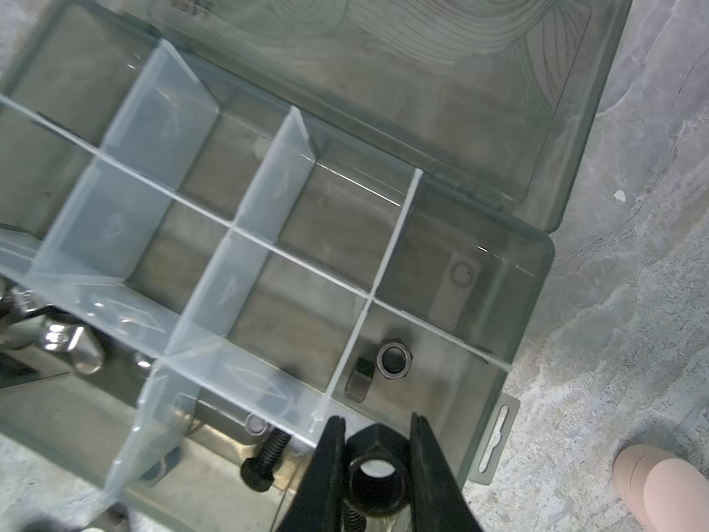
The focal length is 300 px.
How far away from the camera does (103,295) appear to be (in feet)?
0.563

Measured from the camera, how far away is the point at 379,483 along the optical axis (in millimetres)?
72

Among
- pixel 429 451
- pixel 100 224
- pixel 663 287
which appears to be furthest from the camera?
pixel 663 287

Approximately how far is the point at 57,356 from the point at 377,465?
224 millimetres

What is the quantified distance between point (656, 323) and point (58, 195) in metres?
0.401

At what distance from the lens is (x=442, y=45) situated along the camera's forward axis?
0.208 m

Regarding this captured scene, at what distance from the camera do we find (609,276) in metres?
0.190

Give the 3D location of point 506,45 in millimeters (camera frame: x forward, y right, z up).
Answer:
(205, 110, 148)

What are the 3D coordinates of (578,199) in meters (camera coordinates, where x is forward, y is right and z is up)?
(0.196, 0.155, 0.043)

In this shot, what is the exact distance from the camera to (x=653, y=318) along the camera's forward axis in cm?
18.6

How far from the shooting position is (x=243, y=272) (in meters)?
0.174

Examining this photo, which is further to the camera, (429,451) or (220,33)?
(220,33)

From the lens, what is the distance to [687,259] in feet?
0.616

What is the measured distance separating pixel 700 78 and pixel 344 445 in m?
0.330

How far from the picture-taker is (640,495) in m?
0.156

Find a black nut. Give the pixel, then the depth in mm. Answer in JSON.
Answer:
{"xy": [375, 442], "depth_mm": 79}

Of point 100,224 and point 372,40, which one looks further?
point 372,40

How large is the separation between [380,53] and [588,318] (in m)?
0.222
